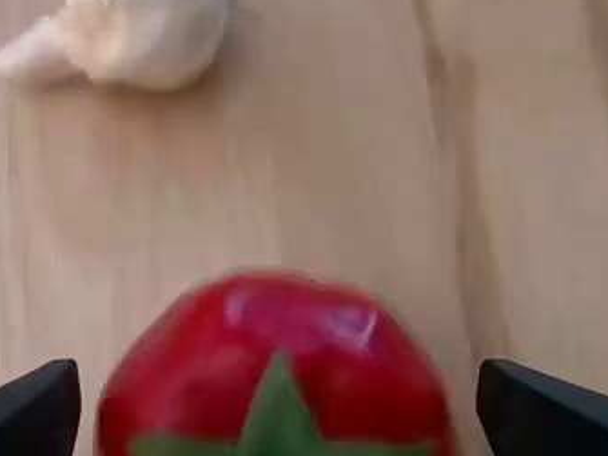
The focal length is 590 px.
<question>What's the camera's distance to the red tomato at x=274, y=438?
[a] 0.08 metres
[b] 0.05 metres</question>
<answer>[a]</answer>
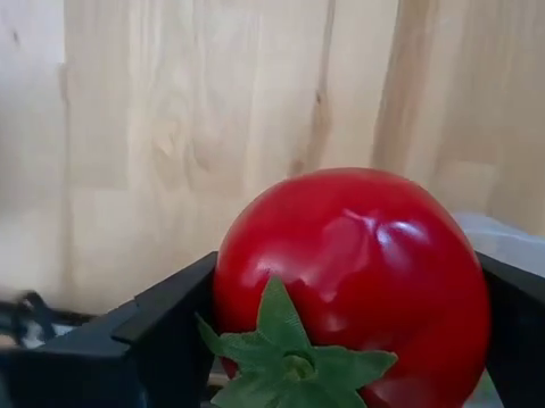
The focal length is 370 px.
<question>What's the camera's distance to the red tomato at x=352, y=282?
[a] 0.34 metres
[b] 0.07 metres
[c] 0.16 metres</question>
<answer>[b]</answer>
